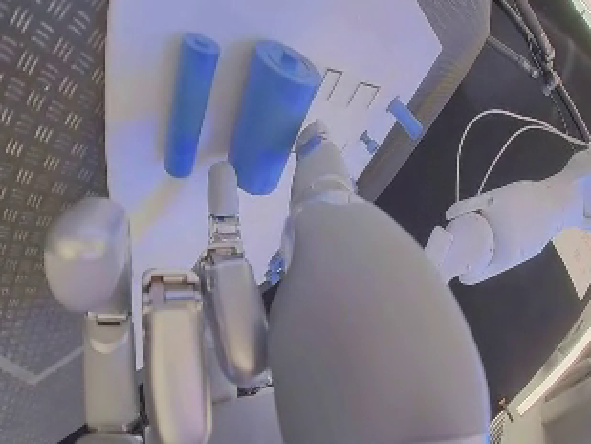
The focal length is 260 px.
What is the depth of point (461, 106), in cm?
60.5
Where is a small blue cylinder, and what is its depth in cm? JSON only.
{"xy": [199, 54], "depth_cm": 7.9}
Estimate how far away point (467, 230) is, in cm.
33.9
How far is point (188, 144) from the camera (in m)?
0.101
